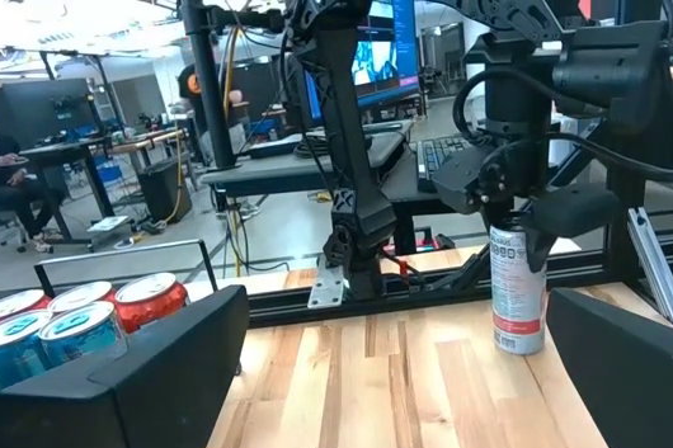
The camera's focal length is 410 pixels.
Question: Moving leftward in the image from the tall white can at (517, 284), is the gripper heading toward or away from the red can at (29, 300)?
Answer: toward

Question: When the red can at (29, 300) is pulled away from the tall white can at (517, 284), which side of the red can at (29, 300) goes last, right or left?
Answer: right

